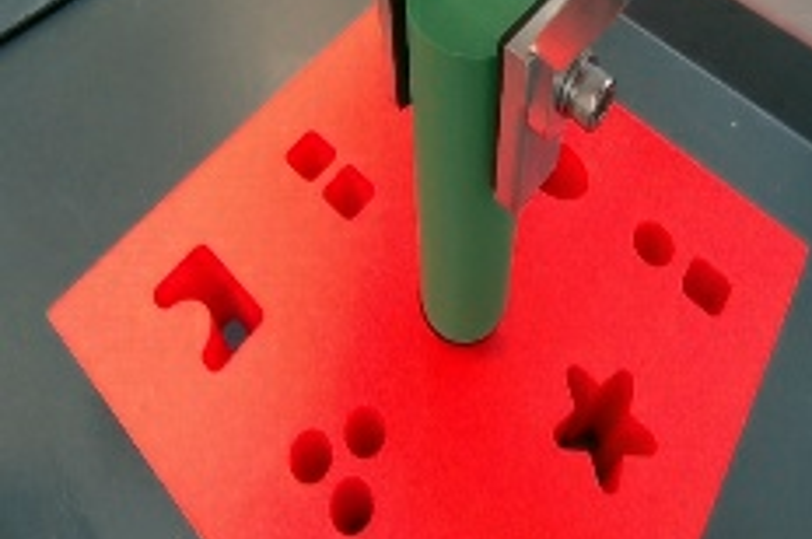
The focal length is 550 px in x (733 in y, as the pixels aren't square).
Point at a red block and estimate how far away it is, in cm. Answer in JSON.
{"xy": [358, 477], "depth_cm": 19.0}
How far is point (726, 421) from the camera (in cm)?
20.4
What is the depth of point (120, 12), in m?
0.361
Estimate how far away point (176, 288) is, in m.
0.226
